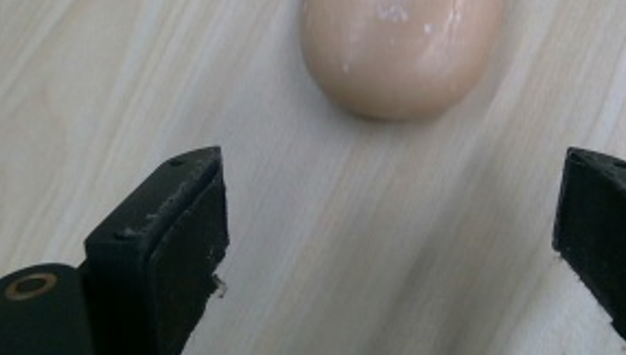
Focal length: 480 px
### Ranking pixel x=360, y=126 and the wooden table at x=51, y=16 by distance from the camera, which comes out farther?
Of pixel x=360, y=126 and the wooden table at x=51, y=16, the more remote from the camera is the wooden table at x=51, y=16.

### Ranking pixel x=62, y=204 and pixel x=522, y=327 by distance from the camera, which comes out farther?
Of pixel x=62, y=204 and pixel x=522, y=327, the more remote from the camera is pixel x=62, y=204.

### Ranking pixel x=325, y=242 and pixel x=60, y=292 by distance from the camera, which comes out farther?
Of pixel x=325, y=242 and pixel x=60, y=292, the more remote from the camera is pixel x=325, y=242.

